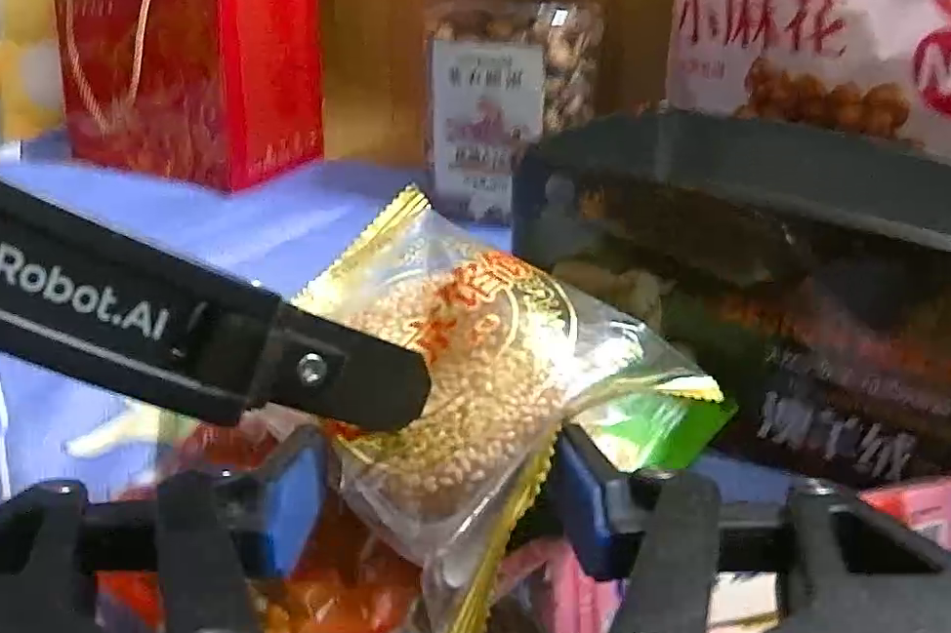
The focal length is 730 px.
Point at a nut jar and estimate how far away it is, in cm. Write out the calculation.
Location: (516, 25)
Edges: (429, 87), (594, 87)
Apparent span = 594 − 429 = 165 px
Physical span ≈ 9.3 cm
Distance = focal length × physical span ÷ apparent span = 730 × 9.3 ÷ 165 = 41.1 cm
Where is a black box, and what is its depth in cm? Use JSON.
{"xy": [895, 312], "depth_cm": 16.7}
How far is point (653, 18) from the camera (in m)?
0.415
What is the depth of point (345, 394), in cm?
11.7
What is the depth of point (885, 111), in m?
0.290
